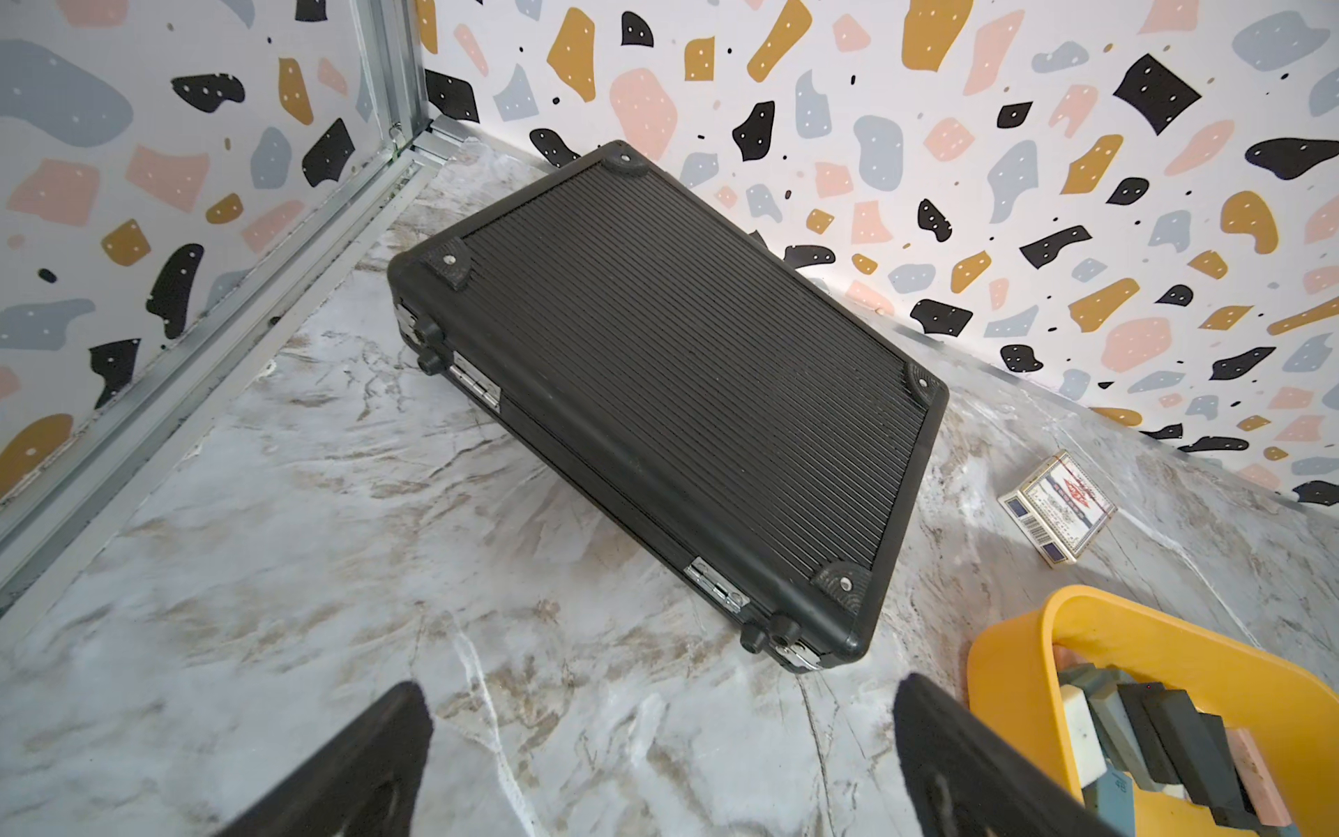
The span of the black case at (708,396) along its longest direction is 28.8 centimetres.
